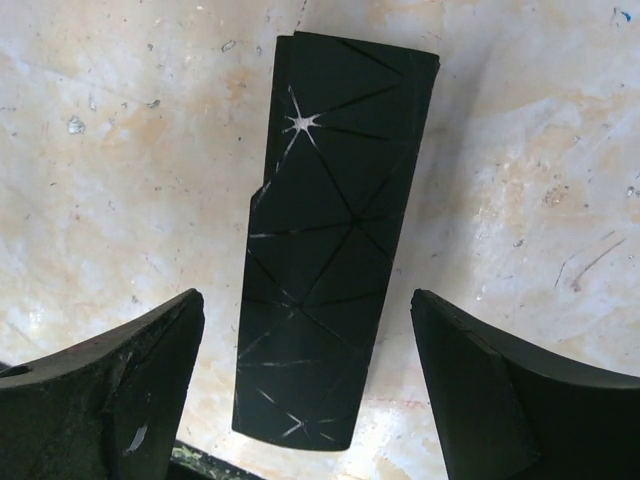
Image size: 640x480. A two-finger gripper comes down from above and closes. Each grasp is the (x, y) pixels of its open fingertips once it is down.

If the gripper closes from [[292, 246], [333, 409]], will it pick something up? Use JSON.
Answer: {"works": false, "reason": "too_narrow"}

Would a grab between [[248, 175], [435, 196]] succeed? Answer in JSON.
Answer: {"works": true}

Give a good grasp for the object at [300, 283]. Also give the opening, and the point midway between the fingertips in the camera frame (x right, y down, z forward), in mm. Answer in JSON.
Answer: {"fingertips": [[243, 238], [416, 274]], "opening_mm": 76, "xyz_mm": [3, 5, 167]}

